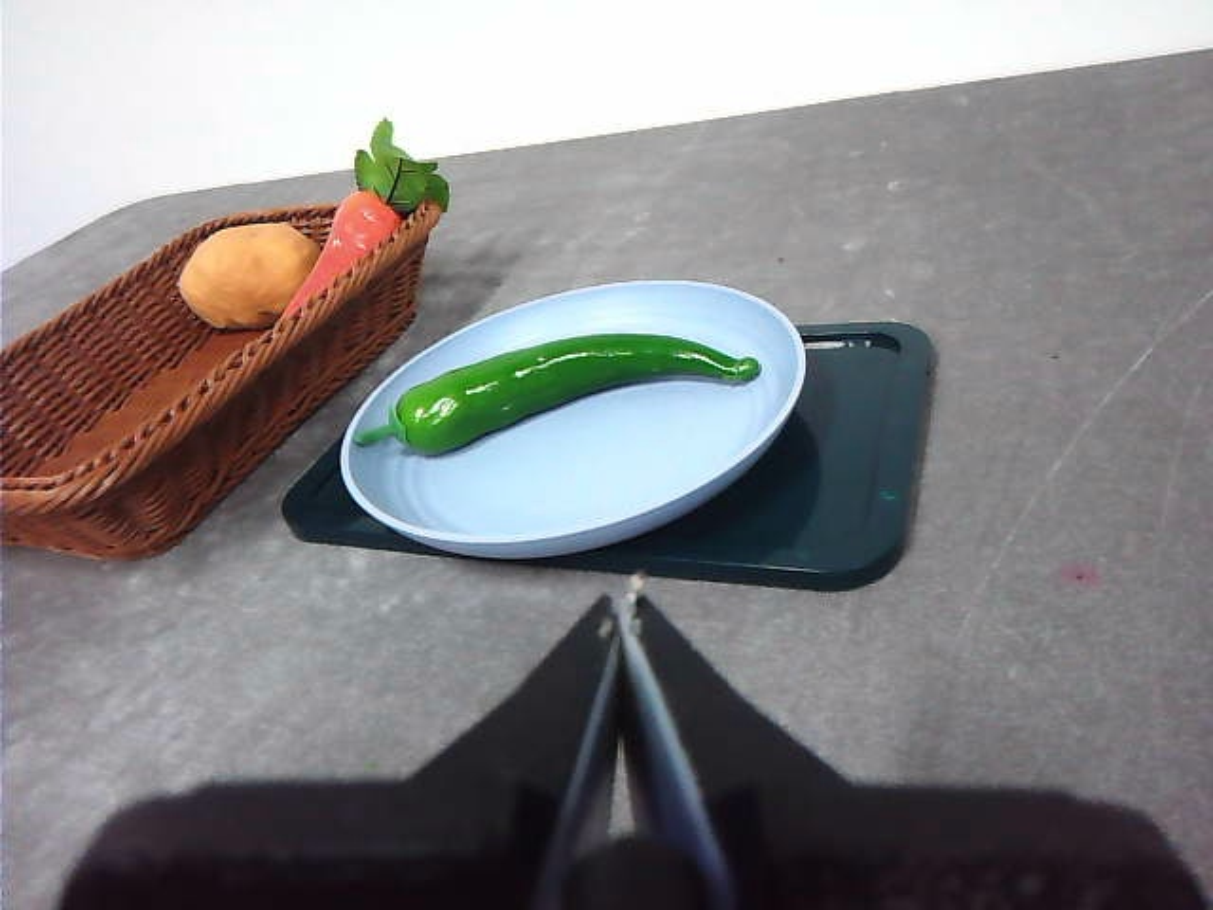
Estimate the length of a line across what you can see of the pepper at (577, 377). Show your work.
True size ≈ 14.4 cm
Edge pixels: (389, 422), (710, 347)
Size in the image = √((710 - 389)² + (422 - 347)²) = 330 px
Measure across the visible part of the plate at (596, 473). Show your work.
True size ≈ 18.6 cm
Edge pixels: (351, 495), (802, 345)
Size in the image = √((802 - 351)² + (495 - 345)²) = 475 px
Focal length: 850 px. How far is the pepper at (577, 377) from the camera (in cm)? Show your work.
Distance from the camera = focal length × true size / size in the image = 850 × 14.4 / 330 = 37.1 cm
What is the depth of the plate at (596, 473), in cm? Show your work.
Distance from the camera = focal length × true size / size in the image = 850 × 18.6 / 475 = 33.3 cm
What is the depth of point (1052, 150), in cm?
51.3
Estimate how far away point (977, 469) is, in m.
0.310
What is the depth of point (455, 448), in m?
0.382
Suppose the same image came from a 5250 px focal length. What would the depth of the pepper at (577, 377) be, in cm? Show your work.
Distance from the camera = focal length × true size / size in the image = 5250 × 14.4 / 330 = 229.1 cm
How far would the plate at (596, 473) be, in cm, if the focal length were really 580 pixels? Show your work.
Distance from the camera = focal length × true size / size in the image = 580 × 18.6 / 475 = 22.7 cm
